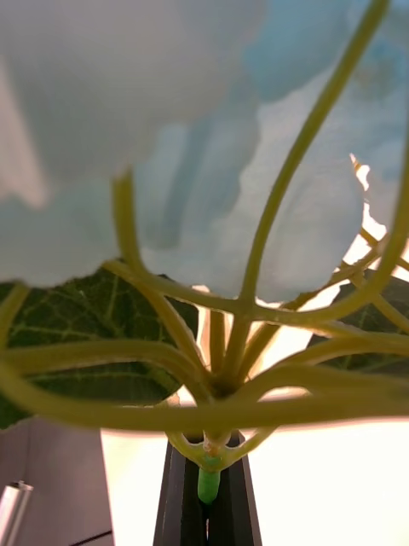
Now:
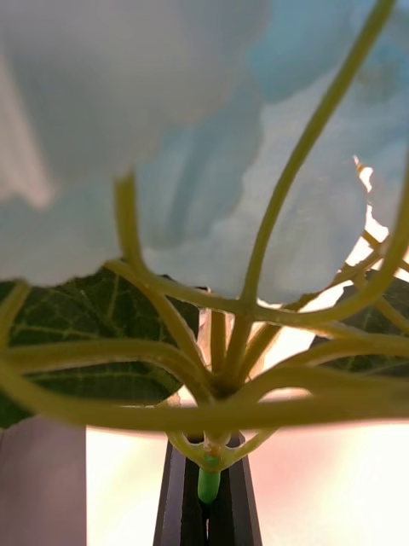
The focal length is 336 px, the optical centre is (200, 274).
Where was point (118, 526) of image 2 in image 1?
[124, 443]
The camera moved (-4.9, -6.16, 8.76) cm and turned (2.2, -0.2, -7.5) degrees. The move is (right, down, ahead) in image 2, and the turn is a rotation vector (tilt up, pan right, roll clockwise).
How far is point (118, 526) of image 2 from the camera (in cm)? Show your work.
Match in image 1: (124, 443)
Lens distortion: too large to triangulate
Depth by eye ≈ 45.1 cm
